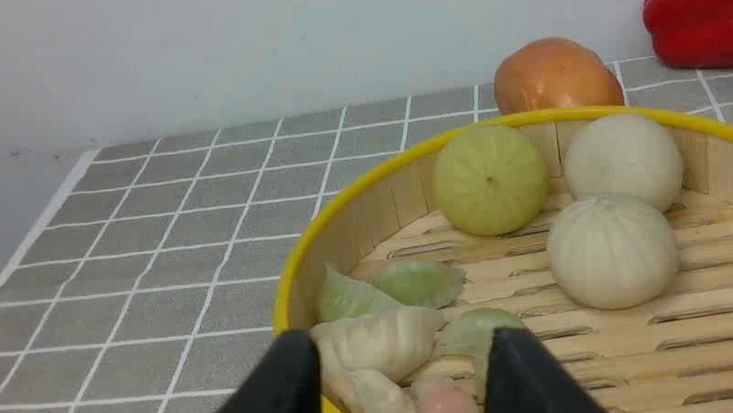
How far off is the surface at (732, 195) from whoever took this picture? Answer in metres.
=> 0.36 metres.
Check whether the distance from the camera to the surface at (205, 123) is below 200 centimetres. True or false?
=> True.
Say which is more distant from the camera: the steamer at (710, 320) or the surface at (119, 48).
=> The surface at (119, 48).
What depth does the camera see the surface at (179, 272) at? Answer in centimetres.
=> 48 centimetres.
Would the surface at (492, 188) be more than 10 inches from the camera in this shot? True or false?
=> True.
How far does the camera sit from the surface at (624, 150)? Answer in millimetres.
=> 346 millimetres.
